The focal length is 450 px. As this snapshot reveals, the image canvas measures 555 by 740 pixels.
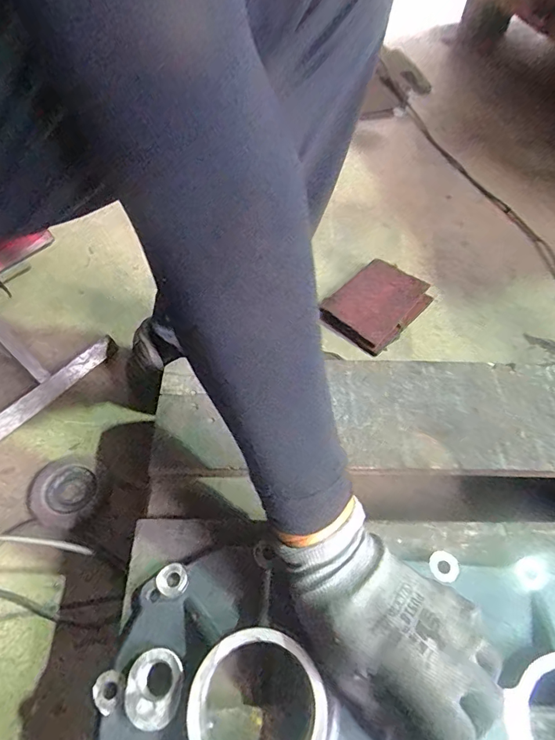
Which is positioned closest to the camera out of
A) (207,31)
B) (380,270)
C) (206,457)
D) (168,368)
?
(207,31)

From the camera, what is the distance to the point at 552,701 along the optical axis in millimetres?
319

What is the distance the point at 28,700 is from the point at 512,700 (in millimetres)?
423

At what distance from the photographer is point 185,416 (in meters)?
0.438

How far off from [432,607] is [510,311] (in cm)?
56.7

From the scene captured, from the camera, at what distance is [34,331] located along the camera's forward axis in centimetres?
65.4

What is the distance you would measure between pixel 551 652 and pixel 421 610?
11.9cm

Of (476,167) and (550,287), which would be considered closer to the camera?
(550,287)

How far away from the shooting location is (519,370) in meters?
0.476

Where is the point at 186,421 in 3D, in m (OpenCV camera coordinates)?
(-0.089, 0.050, 0.435)

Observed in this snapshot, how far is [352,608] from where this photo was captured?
0.271m

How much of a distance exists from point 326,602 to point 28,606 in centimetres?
36.0

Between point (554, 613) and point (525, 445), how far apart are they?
14.6cm

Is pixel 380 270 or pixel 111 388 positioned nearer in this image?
pixel 111 388

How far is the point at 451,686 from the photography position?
250 millimetres

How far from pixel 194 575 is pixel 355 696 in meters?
0.141

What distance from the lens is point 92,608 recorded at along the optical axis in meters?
0.464

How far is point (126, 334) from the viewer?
677 millimetres

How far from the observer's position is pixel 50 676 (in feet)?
1.430

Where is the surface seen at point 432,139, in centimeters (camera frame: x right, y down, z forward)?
(32.9, -49.1, 95.2)

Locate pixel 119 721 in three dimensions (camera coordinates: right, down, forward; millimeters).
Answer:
(-105, 235, 299)

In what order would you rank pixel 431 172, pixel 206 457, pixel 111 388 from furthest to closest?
1. pixel 431 172
2. pixel 111 388
3. pixel 206 457

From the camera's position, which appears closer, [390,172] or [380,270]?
[380,270]
